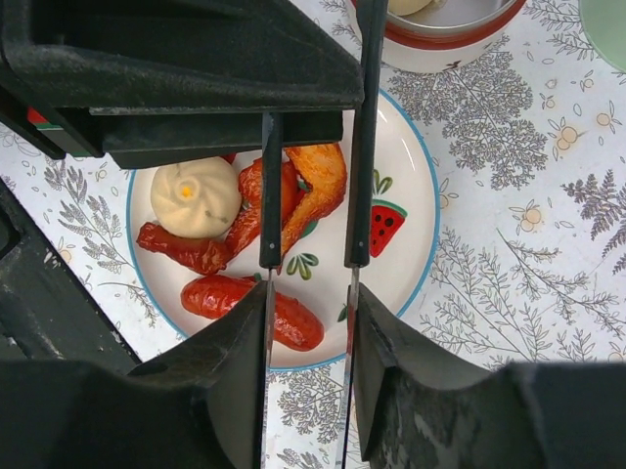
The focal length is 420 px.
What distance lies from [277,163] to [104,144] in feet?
0.193

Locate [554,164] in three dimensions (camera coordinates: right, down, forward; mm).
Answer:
(161, -47, 281)

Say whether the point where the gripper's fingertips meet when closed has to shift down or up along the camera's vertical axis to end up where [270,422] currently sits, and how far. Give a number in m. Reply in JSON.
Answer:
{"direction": "down", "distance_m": 0.108}

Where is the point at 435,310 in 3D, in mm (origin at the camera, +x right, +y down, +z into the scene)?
(82, 51, 281)

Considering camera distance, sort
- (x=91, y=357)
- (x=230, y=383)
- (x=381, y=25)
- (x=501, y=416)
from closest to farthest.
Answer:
(x=501, y=416)
(x=230, y=383)
(x=381, y=25)
(x=91, y=357)

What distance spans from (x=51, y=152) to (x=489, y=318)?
0.850 feet

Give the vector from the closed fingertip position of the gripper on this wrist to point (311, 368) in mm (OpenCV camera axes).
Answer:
(0, 64, 115)

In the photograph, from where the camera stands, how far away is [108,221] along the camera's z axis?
1.009 feet

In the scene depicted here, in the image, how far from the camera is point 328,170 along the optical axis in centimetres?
26.4

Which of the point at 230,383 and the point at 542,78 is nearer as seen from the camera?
the point at 230,383

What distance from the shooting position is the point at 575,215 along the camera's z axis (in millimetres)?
277

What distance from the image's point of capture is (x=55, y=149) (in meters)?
0.131

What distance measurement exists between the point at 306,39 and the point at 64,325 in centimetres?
28.8

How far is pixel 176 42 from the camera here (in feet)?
0.343

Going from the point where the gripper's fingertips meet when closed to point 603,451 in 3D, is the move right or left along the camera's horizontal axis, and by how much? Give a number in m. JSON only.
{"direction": "right", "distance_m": 0.022}

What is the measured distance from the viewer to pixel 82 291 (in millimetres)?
305

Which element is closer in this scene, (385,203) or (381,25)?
(381,25)

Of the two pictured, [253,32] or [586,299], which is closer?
[253,32]

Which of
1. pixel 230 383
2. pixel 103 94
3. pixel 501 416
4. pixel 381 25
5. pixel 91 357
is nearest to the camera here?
pixel 501 416

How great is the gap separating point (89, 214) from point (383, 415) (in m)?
0.302

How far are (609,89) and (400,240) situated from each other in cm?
17.4

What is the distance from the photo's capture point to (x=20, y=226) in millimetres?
314

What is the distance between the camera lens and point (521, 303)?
27.6 cm

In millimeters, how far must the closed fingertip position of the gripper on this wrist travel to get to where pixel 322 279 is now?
133

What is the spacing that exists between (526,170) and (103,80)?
26.7 centimetres

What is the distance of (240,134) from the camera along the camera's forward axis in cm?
13.8

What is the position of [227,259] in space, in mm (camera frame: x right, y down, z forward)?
(-56, 16, 278)
